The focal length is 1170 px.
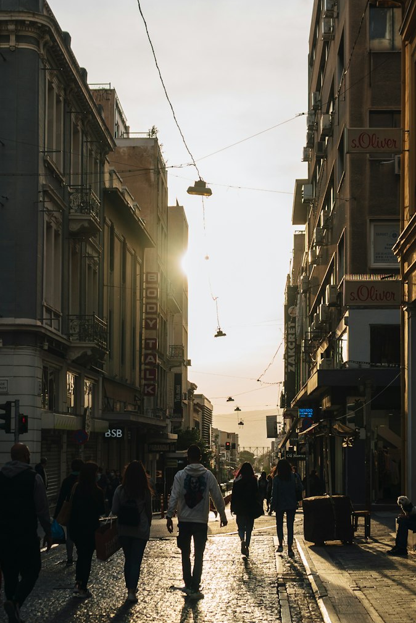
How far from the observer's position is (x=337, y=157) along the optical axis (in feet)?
140

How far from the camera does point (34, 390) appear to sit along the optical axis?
34456 millimetres

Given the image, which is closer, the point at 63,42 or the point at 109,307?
the point at 63,42

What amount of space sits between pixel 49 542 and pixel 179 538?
5.89 m

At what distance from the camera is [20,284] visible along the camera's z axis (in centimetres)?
3490

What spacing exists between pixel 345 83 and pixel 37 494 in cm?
3071

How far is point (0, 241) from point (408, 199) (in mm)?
16981

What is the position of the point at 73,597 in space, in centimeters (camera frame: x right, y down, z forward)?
(-155, 329, 1353)

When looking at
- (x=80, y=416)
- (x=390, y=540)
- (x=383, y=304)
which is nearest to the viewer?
(x=390, y=540)

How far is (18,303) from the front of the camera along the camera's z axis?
114 feet

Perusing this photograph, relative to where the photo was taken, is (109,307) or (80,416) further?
(109,307)

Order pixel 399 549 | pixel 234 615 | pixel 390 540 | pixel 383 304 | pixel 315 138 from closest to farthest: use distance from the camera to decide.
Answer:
pixel 234 615, pixel 399 549, pixel 390 540, pixel 383 304, pixel 315 138

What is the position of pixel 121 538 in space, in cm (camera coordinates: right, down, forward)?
(-99, 261, 1346)

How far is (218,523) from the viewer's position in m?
38.9

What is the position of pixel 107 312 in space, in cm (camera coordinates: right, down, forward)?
(-456, 3, 5271)

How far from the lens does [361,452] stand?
133 feet

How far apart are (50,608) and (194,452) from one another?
274cm

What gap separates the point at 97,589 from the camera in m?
14.6

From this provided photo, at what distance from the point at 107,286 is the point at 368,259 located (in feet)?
58.4

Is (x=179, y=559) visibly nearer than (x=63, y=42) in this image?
Yes

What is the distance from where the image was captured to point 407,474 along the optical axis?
21821mm

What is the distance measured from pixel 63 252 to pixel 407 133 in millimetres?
20841

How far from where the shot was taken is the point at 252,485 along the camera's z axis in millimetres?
19930
